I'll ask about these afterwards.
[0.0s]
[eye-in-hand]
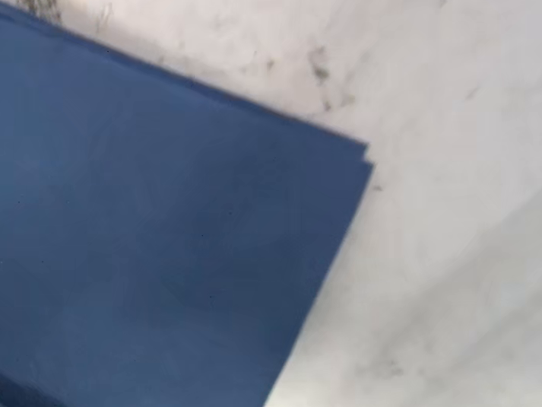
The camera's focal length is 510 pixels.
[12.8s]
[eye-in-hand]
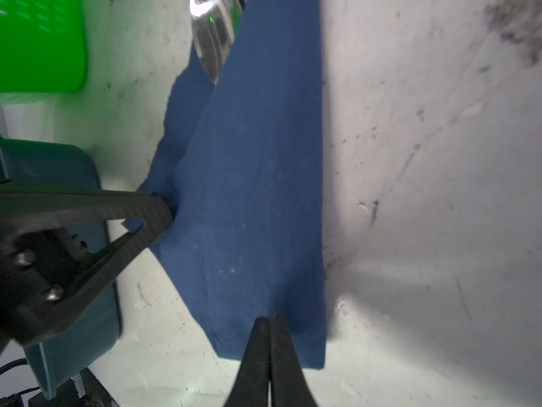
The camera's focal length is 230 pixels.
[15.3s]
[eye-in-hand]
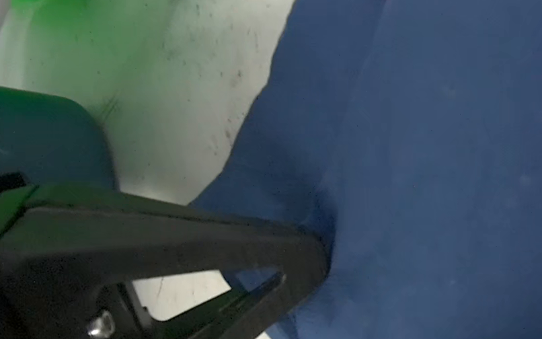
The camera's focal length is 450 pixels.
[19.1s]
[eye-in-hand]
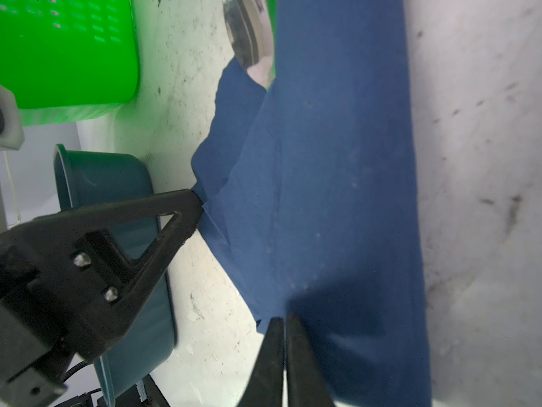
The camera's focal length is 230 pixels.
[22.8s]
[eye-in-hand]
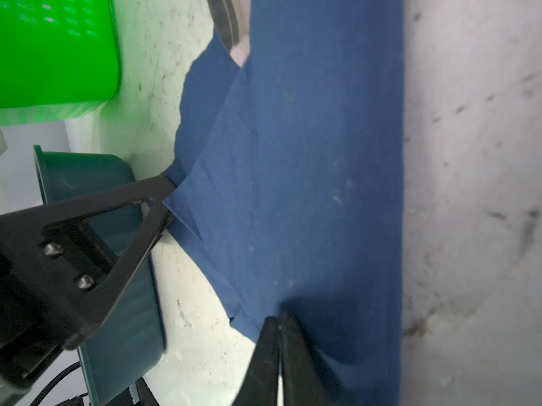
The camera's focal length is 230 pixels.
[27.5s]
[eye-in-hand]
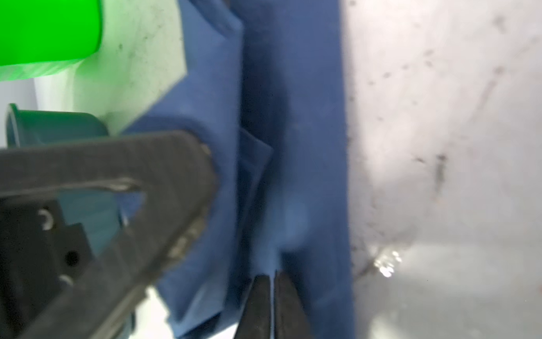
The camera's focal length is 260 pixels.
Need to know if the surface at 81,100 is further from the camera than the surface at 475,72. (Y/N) Y
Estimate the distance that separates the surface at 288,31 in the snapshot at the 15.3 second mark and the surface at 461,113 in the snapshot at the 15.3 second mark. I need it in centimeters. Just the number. 7.0
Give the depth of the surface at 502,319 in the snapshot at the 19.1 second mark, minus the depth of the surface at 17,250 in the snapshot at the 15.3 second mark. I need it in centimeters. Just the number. -4.8
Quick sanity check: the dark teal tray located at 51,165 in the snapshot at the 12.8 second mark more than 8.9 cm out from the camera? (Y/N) Y
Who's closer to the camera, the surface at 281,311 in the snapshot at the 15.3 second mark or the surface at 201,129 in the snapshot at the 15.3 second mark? surface at 281,311 in the snapshot at the 15.3 second mark
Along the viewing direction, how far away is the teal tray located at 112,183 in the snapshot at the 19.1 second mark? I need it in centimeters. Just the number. 21.5
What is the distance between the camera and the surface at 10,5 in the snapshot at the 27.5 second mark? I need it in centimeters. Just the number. 17.2
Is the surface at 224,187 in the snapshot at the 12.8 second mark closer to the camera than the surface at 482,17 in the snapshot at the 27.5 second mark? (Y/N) N
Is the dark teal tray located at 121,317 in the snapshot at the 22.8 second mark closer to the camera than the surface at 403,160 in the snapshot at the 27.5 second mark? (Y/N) N
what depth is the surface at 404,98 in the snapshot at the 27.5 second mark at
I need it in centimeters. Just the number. 7.6
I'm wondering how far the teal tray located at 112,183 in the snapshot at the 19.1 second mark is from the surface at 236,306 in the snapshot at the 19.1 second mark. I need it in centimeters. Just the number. 15.6
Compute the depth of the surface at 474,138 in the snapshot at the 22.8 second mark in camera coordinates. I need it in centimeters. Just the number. 5.2
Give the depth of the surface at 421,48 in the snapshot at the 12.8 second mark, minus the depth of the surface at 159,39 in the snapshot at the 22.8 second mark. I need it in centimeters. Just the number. -7.3
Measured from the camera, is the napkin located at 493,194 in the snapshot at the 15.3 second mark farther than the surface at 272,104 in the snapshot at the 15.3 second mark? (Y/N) N
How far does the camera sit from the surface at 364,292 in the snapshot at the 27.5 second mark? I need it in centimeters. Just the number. 9.9
